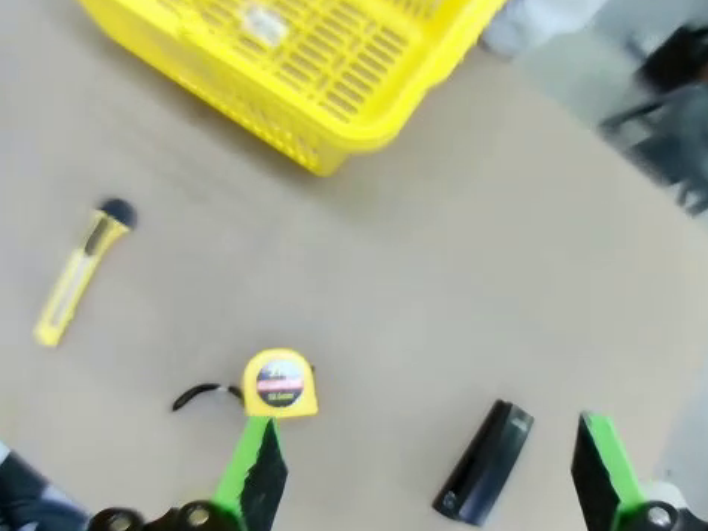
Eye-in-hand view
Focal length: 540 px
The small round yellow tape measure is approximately 60 millimeters in width.
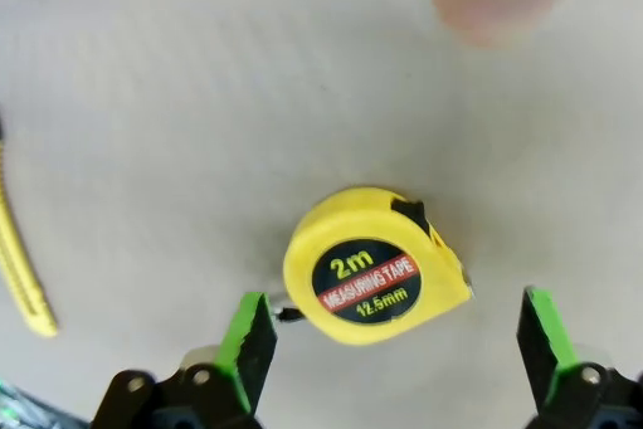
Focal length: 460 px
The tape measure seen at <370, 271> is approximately 58 millimeters in width.
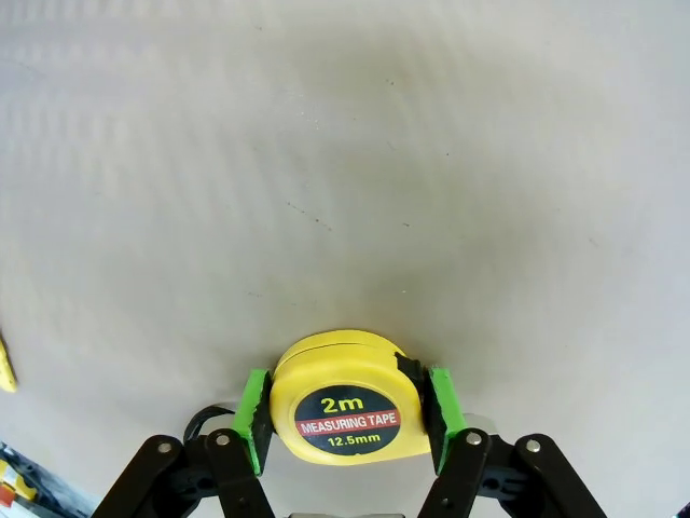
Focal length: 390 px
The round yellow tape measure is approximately 48 millimeters in width.
